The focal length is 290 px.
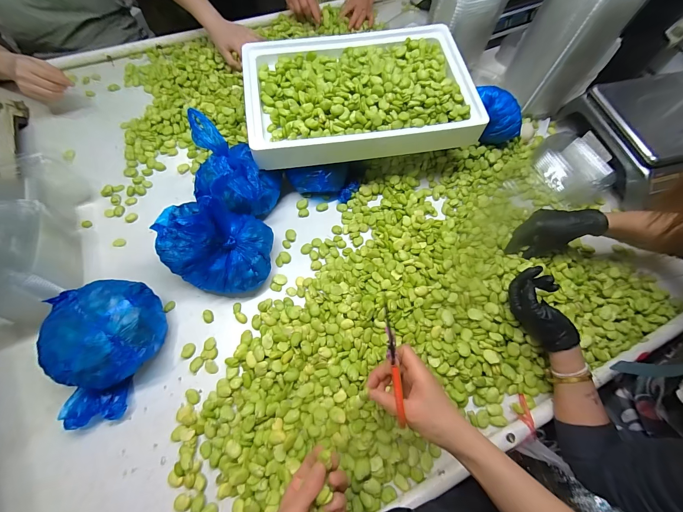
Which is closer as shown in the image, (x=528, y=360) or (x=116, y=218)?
(x=528, y=360)

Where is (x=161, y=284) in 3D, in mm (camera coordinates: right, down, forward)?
(-340, 53, 543)

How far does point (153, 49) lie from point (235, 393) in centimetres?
93.3

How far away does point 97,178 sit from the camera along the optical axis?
2.023 feet

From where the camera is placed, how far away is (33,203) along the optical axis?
45.9cm

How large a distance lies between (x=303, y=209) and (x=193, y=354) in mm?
342

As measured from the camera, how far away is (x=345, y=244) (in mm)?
589

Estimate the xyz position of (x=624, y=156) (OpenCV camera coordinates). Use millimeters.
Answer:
(624, -221, 636)

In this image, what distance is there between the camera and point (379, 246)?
57.7 cm

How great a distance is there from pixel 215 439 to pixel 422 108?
2.200 feet

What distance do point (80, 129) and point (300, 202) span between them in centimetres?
55.9

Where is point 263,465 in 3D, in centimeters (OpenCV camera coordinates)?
(-11.2, 30.2, 41.6)

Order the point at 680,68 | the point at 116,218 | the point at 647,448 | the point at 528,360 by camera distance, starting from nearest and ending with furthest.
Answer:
the point at 647,448, the point at 528,360, the point at 116,218, the point at 680,68

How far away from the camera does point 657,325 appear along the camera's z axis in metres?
0.55

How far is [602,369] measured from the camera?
1.637 ft

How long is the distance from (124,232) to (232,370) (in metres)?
0.36

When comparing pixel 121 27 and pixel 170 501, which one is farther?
pixel 121 27

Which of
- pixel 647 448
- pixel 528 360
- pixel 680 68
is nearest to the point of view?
pixel 647 448

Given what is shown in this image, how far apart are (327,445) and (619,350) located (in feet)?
1.76

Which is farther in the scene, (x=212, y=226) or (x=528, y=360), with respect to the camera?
(x=528, y=360)

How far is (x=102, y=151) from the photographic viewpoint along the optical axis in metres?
0.66

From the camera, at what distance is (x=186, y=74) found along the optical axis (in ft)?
2.42

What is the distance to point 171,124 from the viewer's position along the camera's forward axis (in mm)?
678
